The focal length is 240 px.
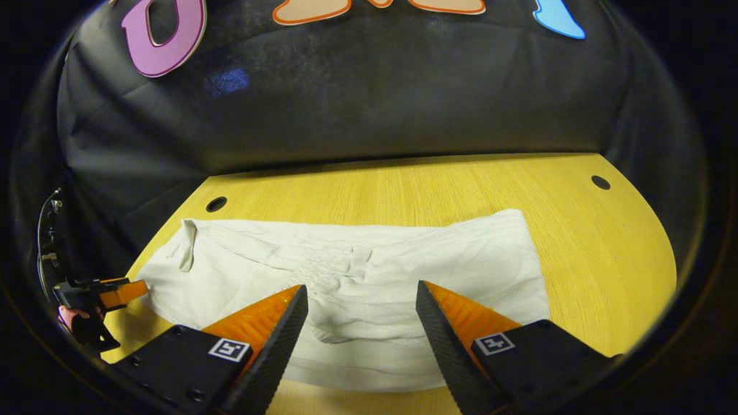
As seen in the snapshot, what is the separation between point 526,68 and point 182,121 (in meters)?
0.744

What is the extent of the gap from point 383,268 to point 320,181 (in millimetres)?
287

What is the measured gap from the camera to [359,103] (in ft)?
1.239

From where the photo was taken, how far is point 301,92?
35.2cm

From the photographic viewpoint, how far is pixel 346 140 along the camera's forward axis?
1.455ft

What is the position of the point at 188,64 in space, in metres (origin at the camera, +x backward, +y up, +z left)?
(-0.255, 0.306, 0.347)

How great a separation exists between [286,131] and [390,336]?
43.2 centimetres

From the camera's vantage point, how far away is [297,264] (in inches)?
10.93

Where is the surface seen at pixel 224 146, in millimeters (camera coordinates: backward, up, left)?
(-435, 153, 328)

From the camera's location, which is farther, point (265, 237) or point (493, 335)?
point (265, 237)

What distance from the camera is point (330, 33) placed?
10.47 inches

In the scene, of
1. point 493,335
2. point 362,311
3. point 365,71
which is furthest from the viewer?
point 365,71

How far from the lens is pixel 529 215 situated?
317mm

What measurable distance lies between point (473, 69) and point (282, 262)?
0.471 m

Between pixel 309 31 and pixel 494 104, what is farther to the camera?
pixel 494 104

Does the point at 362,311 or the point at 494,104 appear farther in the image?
the point at 494,104

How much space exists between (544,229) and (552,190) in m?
0.125

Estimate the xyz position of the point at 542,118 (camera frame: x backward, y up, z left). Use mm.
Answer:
(-368, 210, -388)

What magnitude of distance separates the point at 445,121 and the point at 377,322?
0.396 metres

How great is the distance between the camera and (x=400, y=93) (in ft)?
1.182

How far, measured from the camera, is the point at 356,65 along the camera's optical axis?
31.8 centimetres

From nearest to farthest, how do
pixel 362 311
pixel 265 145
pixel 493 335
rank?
pixel 493 335, pixel 362 311, pixel 265 145

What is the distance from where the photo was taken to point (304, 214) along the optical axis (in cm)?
39.9
